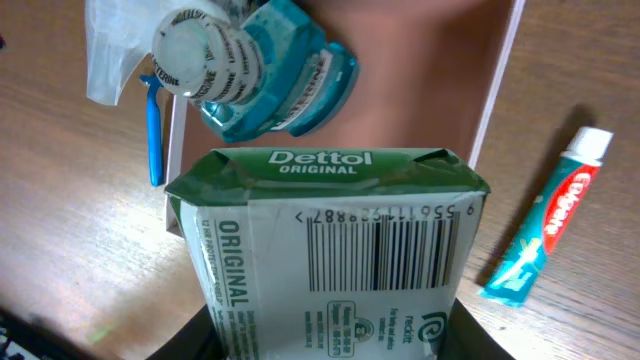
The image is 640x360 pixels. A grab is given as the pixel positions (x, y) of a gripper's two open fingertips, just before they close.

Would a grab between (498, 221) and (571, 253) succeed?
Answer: Yes

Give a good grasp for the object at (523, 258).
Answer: [[509, 209], [573, 235]]

